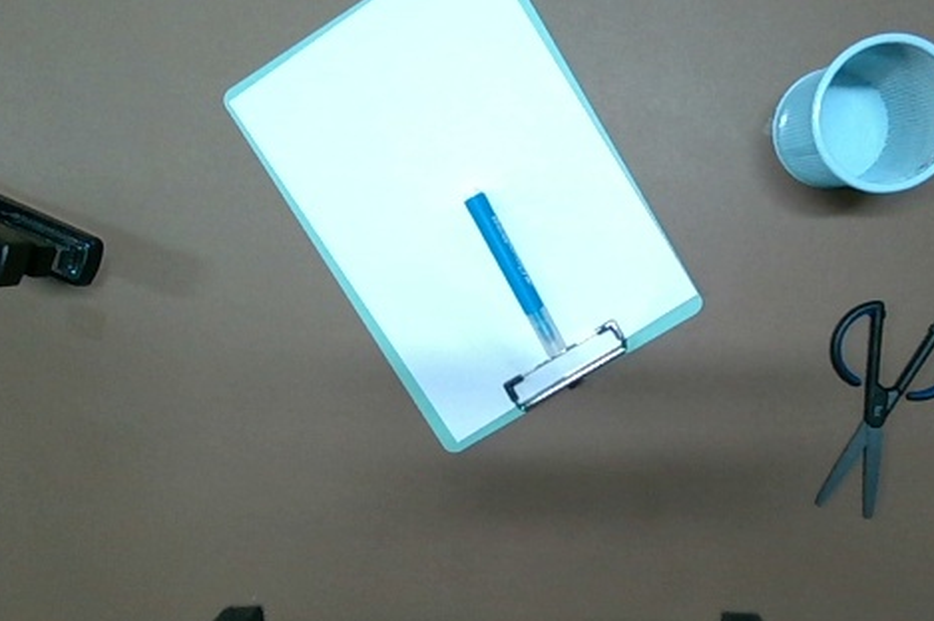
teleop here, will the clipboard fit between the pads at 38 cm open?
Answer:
yes
